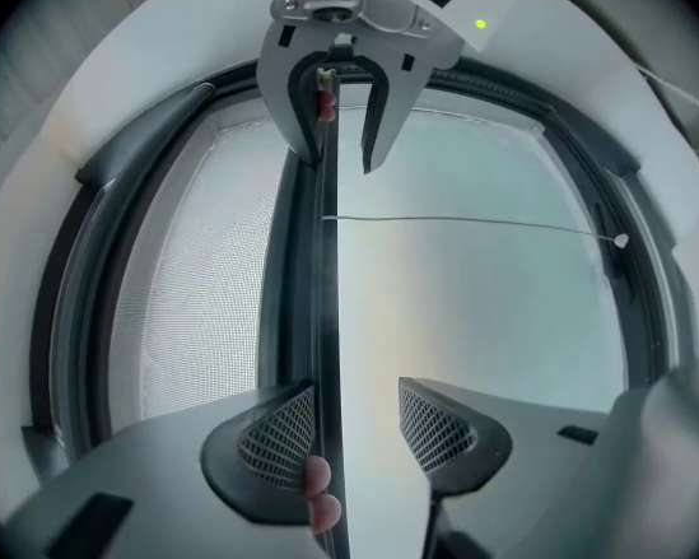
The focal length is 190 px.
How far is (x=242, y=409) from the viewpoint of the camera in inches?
2.47

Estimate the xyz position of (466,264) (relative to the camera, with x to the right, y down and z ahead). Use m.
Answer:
(0.135, -0.019, 0.201)

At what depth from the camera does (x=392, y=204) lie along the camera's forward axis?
230 millimetres

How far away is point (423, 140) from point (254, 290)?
0.35 meters

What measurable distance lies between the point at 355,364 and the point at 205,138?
467 millimetres

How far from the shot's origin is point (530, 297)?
0.18 m

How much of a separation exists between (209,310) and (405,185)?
0.955 feet

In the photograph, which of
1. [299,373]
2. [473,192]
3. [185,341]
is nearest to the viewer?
[299,373]

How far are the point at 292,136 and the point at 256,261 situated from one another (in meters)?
0.14

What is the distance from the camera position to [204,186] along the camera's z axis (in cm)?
26.6

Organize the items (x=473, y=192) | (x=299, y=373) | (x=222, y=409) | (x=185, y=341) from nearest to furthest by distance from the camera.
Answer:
(x=222, y=409)
(x=299, y=373)
(x=185, y=341)
(x=473, y=192)

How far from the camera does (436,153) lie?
0.27 m

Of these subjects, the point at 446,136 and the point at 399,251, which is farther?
the point at 446,136

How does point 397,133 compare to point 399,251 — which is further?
point 399,251

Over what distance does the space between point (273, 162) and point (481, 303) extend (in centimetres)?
35.2

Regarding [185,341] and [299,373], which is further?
[185,341]

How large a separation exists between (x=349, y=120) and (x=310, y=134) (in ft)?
0.87

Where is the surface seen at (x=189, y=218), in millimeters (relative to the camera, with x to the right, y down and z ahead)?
(-246, -97, 243)

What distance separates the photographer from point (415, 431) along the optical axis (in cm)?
8.7

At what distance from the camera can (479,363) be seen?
165 mm

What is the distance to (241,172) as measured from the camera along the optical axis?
0.27 meters

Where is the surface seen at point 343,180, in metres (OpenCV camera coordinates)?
(-0.009, -0.136, 0.249)

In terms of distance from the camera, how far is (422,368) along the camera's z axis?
167 mm
